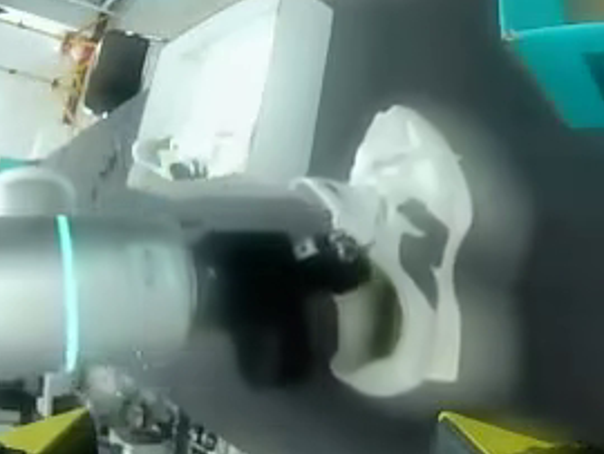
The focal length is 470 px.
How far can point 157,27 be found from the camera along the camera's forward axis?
3.293 meters

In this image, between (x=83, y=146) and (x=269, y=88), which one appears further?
(x=83, y=146)

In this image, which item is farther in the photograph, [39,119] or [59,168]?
[39,119]

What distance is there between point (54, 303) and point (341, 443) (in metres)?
0.384

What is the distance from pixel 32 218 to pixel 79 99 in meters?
4.624

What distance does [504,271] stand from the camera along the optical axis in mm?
406

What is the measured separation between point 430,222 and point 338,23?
0.361 meters

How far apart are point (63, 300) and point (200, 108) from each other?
2.100 feet

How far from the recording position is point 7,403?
11.065 ft

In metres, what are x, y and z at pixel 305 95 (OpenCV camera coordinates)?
(0.006, -0.174, 0.608)

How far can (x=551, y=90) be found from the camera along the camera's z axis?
0.327m

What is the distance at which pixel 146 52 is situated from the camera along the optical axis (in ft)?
5.083

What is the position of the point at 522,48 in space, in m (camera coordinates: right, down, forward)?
(0.151, -0.122, 0.281)

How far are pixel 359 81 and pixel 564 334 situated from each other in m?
0.394

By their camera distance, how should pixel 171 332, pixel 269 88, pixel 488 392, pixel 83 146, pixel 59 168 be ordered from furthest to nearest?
1. pixel 59 168
2. pixel 83 146
3. pixel 269 88
4. pixel 488 392
5. pixel 171 332

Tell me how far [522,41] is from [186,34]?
655 mm

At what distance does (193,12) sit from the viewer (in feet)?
9.380

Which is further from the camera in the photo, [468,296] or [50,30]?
[50,30]

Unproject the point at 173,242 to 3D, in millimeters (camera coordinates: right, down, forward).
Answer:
(-79, 9, 282)

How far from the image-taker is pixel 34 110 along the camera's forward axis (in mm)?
4092

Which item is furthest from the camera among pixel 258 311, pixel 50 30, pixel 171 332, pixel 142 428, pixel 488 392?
pixel 50 30

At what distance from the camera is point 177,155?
0.739 metres

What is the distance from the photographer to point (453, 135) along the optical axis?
18.57 inches
